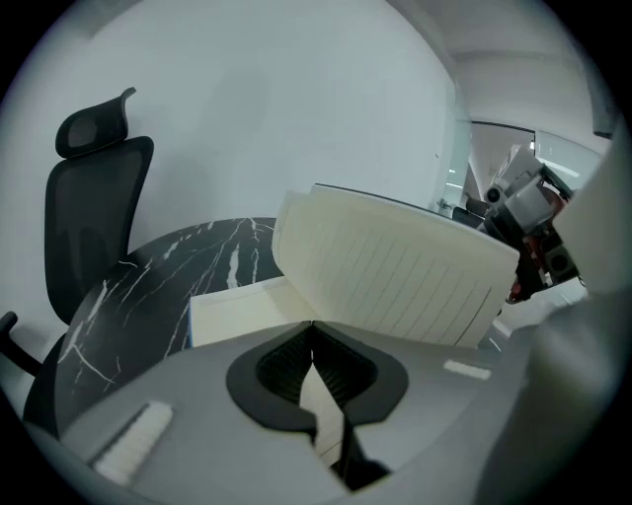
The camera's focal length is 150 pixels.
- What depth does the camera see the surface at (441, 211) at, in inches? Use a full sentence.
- The distance from the camera to the surface at (441, 211) is 44.5 in.
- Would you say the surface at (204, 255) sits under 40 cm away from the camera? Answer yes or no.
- yes
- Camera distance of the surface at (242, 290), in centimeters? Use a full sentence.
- The surface at (242, 290) has a depth from the camera of 19.9 cm.
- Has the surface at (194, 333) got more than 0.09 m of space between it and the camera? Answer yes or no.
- yes
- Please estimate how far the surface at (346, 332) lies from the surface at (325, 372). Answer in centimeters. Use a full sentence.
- Measured in 3D, the distance from the surface at (346, 332) to the surface at (325, 372) is 3.5 cm.
